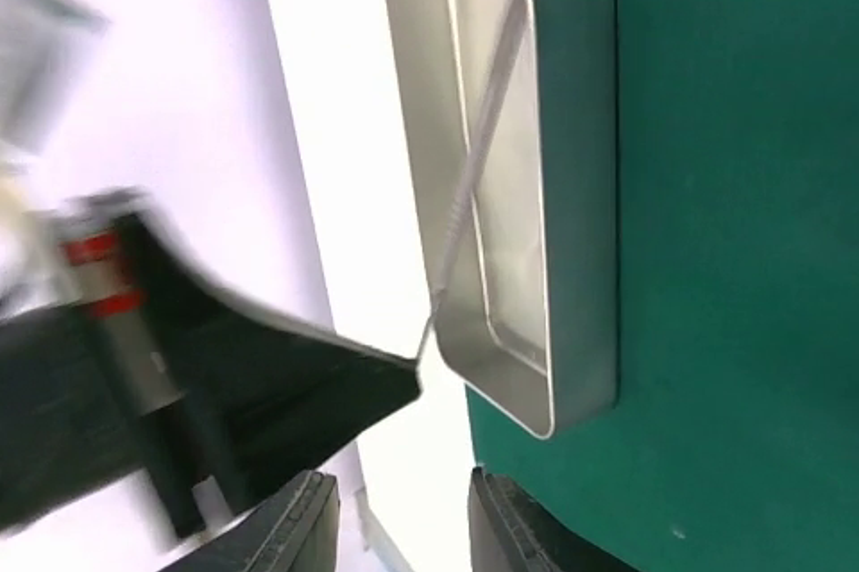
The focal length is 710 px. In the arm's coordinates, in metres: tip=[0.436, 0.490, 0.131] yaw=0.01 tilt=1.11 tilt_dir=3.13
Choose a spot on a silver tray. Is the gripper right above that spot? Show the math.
Silver tray: at (525, 317)
Spot straight below the gripper: (771, 317)
Gap right in the image ≈ -0.097 m
Gap up in the image ≈ -0.080 m
Image right, in the arm's axes = (cos(yaw), sin(yaw)) = (cos(0.01), sin(0.01)) = (1.000, 0.010)
Image up, in the arm's axes = (-sin(yaw), cos(yaw)) = (-0.010, 1.000)
Move = gap right × image right + gap up × image up = -0.097 × (1.000, 0.010) + (-0.080) × (-0.010, 1.000) = (-0.096, -0.081) m
Target = tip + move = (0.436, 0.490) + (-0.096, -0.081) = (0.340, 0.409) m
Length of the move = √((-0.096)² + (-0.081)²) = 0.126 m
Lined up (within 0.02 m)? 0.126 ≥ 0.02, so no
